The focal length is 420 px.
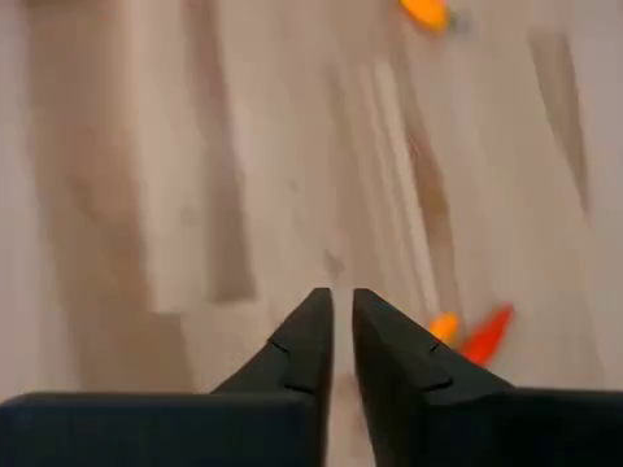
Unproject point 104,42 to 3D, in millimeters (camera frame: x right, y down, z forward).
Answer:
(-95, -88, 191)

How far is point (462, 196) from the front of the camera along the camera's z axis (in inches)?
8.80

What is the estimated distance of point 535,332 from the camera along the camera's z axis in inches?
8.65

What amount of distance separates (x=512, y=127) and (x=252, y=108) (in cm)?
14.7

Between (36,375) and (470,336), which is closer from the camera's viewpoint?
(36,375)

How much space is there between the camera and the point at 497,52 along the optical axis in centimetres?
24.7

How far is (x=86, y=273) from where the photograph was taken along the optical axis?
0.565 ft

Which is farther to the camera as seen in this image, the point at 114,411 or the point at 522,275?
the point at 522,275

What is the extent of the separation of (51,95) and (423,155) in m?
0.178

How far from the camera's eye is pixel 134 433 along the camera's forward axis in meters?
0.033

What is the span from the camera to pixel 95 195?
0.586 feet

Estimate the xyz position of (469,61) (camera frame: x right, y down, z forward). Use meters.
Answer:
(0.090, -0.098, 0.241)

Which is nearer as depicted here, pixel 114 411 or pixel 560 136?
pixel 114 411

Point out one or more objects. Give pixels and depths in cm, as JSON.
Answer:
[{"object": "carrot", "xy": [486, 334], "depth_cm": 20.7}]

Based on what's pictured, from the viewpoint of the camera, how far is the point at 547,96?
250 mm

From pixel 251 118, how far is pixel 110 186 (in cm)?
7.1

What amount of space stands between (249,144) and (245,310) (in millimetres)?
78

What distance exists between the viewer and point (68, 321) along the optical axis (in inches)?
6.59
